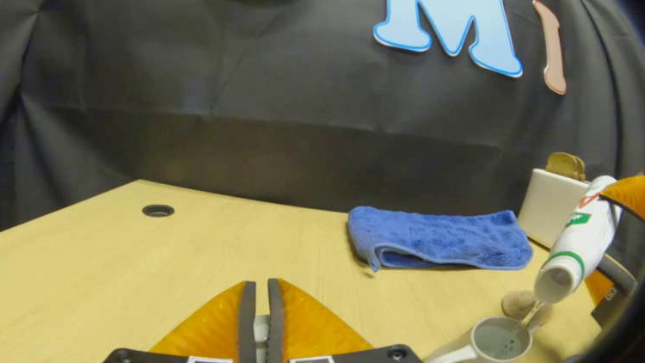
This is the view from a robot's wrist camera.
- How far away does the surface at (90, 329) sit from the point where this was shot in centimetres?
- Approx. 14.9 cm.
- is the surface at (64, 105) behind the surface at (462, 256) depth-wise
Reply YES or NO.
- YES.
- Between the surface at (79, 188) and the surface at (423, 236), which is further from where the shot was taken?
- The surface at (79, 188).
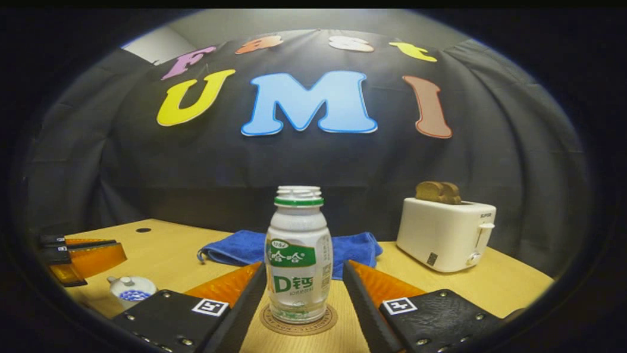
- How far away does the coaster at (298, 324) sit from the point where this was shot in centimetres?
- Approx. 12.0 cm.
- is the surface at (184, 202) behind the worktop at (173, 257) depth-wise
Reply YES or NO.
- YES.
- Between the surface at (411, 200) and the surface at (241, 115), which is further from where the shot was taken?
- The surface at (241, 115).
